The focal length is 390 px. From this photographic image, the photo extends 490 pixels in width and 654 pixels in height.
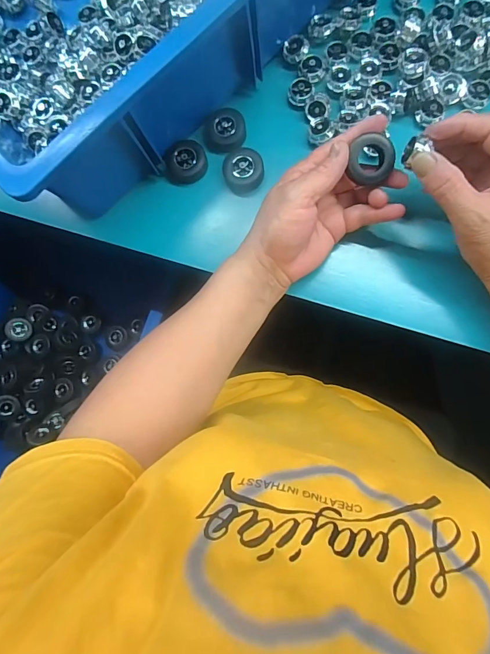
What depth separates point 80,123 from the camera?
270mm

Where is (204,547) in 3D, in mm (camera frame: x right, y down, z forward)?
(-18, 101, 186)

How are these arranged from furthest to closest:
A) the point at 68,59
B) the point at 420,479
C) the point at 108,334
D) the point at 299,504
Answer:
the point at 108,334
the point at 68,59
the point at 420,479
the point at 299,504

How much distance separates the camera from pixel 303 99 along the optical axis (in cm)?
35.2

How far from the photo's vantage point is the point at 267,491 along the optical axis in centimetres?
21.4

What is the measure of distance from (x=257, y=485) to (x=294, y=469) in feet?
0.097

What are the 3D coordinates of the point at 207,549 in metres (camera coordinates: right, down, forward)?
(-0.017, 0.101, 0.185)

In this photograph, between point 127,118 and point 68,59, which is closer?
point 127,118

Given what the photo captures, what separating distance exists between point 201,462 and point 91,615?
0.091 metres

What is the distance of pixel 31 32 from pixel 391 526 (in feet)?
1.740

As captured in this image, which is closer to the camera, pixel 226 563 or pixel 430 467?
pixel 226 563

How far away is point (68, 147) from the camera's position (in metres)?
0.269

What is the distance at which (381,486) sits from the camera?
0.237 metres

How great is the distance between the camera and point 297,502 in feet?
0.692

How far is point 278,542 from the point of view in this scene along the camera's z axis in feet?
0.631

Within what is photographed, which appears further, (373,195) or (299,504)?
(373,195)

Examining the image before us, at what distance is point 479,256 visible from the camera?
274 mm

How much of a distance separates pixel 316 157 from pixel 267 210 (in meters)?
0.060

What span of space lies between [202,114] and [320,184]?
6.39 inches

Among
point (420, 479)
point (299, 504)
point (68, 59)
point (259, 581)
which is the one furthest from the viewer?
point (68, 59)

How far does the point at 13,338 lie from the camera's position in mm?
597

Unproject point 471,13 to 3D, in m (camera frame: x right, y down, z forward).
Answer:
(0.215, -0.299, 0.353)

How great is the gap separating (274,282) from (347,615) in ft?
0.711
